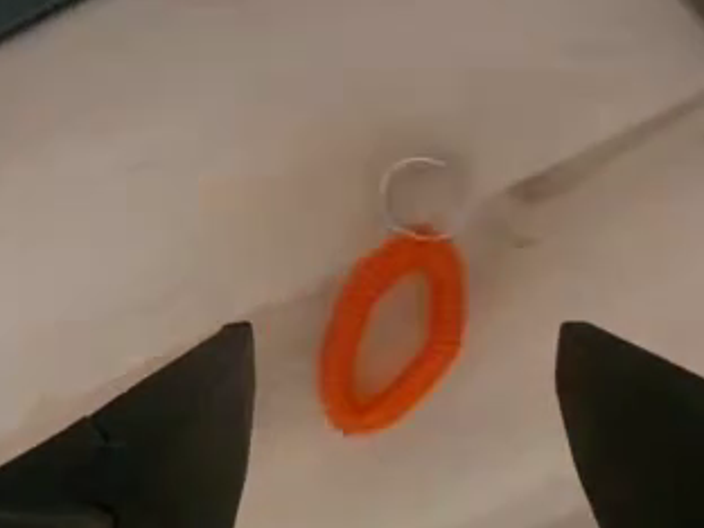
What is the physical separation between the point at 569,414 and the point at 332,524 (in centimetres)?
14.3

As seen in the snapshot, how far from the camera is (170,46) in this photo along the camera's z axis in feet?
0.63

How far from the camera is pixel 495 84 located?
0.20m

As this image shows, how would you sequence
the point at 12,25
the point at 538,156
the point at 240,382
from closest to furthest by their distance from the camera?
the point at 240,382, the point at 12,25, the point at 538,156

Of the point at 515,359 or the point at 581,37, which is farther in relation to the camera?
the point at 515,359

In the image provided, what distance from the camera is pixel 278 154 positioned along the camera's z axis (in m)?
0.20

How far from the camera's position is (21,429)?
21.3 cm

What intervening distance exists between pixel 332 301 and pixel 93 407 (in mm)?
76

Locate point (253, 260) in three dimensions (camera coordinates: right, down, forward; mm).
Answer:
(-28, -1, 207)

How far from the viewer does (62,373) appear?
0.21m

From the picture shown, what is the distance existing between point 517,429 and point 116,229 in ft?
0.43

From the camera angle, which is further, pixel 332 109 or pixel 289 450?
pixel 289 450

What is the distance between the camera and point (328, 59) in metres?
0.20

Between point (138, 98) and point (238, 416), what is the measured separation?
0.416 ft

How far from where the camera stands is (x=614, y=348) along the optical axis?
0.10 metres

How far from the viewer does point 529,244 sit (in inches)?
8.33

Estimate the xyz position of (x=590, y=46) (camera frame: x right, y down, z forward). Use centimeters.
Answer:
(6.6, -6.0, 19.9)

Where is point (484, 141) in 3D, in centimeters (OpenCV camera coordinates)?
(3.7, -3.5, 20.3)

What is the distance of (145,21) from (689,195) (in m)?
0.16

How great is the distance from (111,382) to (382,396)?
79 mm

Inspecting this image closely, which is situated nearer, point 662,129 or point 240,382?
point 240,382

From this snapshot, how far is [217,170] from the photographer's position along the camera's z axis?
0.655ft

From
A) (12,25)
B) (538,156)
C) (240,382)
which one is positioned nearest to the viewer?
(240,382)
